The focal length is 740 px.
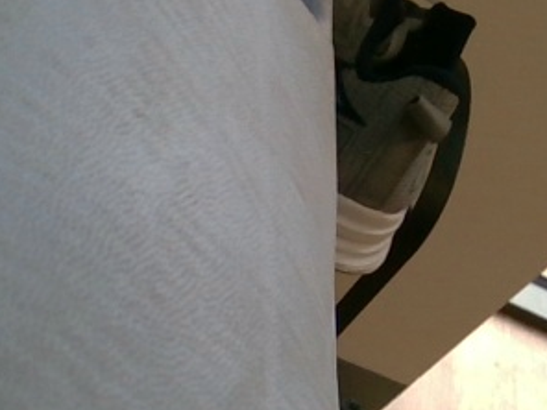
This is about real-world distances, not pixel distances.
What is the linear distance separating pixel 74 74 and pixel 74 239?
0.61 inches

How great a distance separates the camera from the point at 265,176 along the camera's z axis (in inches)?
3.10

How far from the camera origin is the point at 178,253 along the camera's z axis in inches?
2.64

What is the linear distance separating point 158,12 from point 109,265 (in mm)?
28

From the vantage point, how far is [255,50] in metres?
0.087

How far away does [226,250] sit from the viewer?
0.071m

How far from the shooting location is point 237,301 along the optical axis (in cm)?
7.0

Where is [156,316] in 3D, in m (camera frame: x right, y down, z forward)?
(-0.010, 0.010, 0.064)

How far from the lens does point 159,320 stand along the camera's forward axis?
2.54 inches

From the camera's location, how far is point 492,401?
104.3 centimetres

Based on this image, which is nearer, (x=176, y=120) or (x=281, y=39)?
(x=176, y=120)

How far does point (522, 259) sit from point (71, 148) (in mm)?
575

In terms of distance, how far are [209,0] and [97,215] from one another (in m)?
0.031

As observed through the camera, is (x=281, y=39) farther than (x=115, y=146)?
Yes

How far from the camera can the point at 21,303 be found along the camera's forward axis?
0.193 ft

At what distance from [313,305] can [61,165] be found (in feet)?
0.105

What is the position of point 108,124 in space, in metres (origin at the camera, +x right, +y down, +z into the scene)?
(-0.015, -0.007, 0.067)

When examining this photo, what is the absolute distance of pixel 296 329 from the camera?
77mm

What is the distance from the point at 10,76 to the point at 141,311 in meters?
0.024

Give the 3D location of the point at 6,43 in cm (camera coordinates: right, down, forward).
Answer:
(-2.4, -1.4, 6.6)
